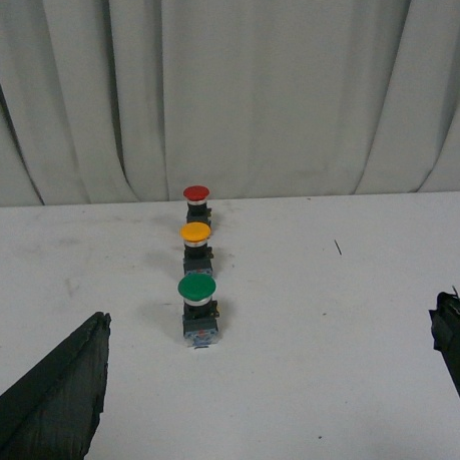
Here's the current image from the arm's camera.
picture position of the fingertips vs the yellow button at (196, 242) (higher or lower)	Lower.
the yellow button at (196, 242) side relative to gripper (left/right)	Left.
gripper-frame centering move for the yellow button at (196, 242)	Left 4.3cm, then down 19.4cm.
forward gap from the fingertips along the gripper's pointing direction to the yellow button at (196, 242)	33.6cm.
